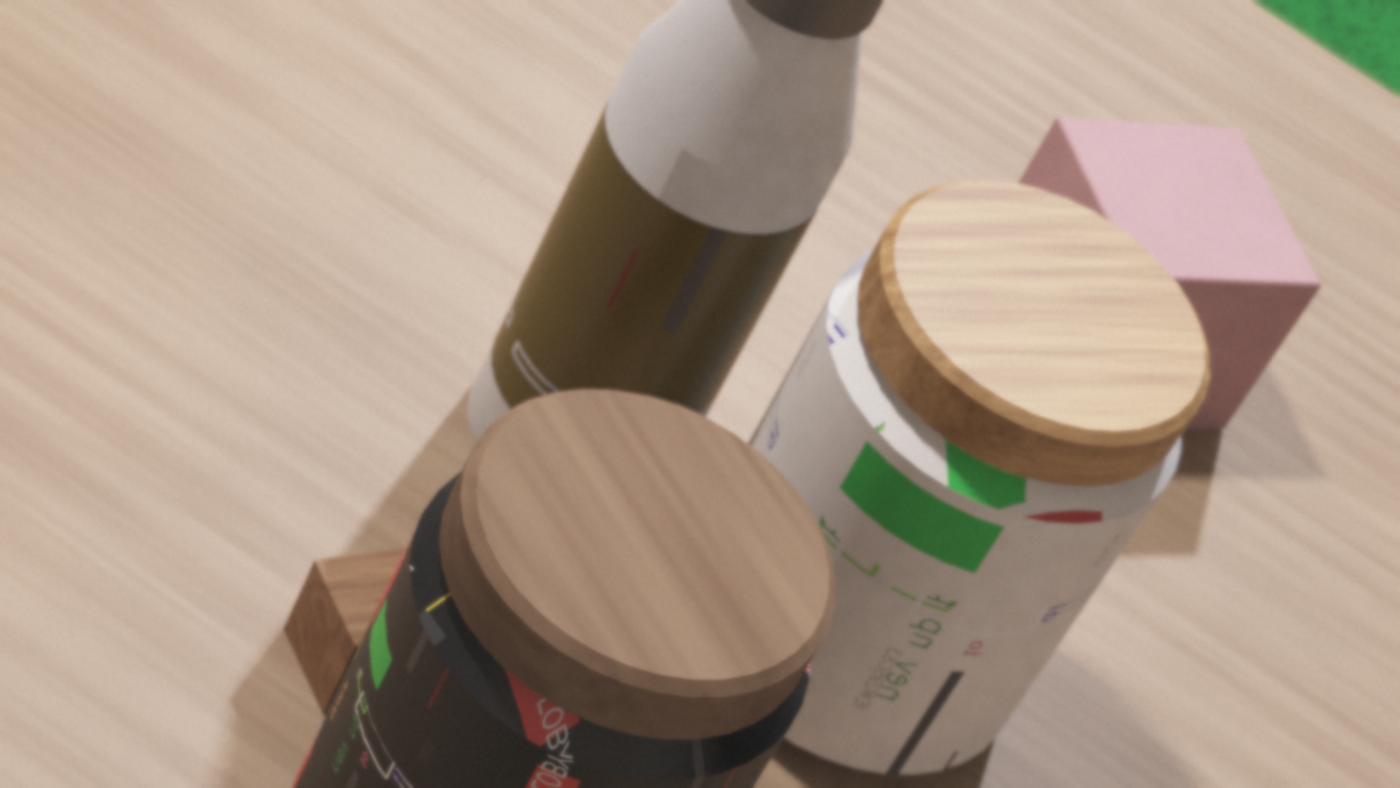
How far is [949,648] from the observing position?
0.703 m

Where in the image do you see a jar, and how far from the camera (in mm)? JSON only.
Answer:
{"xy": [975, 457], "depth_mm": 676}

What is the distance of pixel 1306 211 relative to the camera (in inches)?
36.07

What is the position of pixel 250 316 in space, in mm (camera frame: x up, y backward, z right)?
(16, -760, -90)

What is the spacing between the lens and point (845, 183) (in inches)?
33.80

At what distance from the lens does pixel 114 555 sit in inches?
27.71

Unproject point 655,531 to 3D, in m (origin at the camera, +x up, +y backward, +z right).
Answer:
(-0.022, -0.615, -0.007)

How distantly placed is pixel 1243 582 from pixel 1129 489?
13.4cm

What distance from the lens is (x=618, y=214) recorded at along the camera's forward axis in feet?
2.322

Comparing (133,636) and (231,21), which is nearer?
(133,636)

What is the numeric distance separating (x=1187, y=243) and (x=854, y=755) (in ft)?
0.495

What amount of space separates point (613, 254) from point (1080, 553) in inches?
4.10

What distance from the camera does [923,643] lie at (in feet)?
2.304

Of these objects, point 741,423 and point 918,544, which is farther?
point 741,423

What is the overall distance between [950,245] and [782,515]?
0.276ft

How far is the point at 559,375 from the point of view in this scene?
734 mm

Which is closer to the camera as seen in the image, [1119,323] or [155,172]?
[1119,323]

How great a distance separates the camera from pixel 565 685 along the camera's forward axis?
23.47 inches
